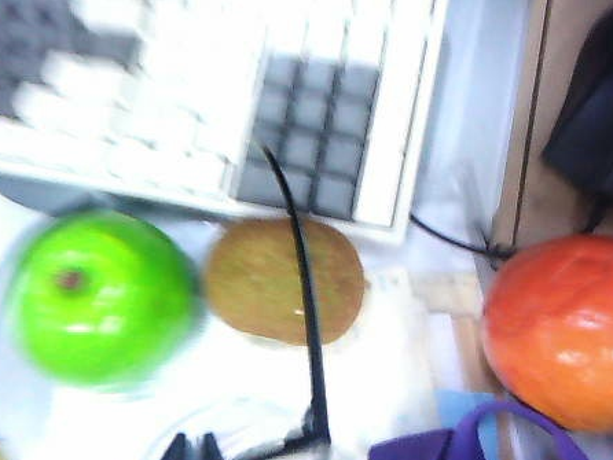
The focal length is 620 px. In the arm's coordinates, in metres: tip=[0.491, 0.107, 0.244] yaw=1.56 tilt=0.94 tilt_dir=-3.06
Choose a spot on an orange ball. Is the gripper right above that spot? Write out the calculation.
Orange ball: pixel (583, 311)
Going straight down, the gripper lands at: (291, 442)
Offset right in the image ≈ 0.108 m
Offset up in the image ≈ 0.045 m
Image right, in the arm's axes = (cos(yaw), sin(yaw)) = (cos(1.56), sin(1.56)) = (0.011, 1.000)
Image up, in the arm's axes = (-sin(yaw), cos(yaw)) = (-1.000, 0.011)
Move = offset right × image right + offset up × image up = 0.108 × (0.011, 1.000) + 0.045 × (-1.000, 0.011) = (-0.044, 0.108) m
New position = tip + move = (0.491, 0.107) + (-0.044, 0.108) = (0.447, 0.215) m
Distance to move = √((-0.044)² + 0.108²) = 0.117 m
Lined up (within 0.02 m)? 0.117 ≥ 0.02, so no
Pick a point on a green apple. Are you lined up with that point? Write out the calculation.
Green apple: pixel (101, 294)
Going straight down, the gripper lands at: (291, 442)
Offset right in the image ≈ -0.071 m
Offset up in the image ≈ 0.053 m
Image right, in the arm's axes = (cos(yaw), sin(yaw)) = (cos(1.56), sin(1.56)) = (0.011, 1.000)
Image up, in the arm's axes = (-sin(yaw), cos(yaw)) = (-1.000, 0.011)
Move = offset right × image right + offset up × image up = -0.071 × (0.011, 1.000) + 0.053 × (-1.000, 0.011) = (-0.054, -0.070) m
New position = tip + move = (0.491, 0.107) + (-0.054, -0.070) = (0.437, 0.037) m
Distance to move = √((-0.054)² + (-0.070)²) = 0.088 m
Lined up (within 0.02 m)? 0.088 ≥ 0.02, so no
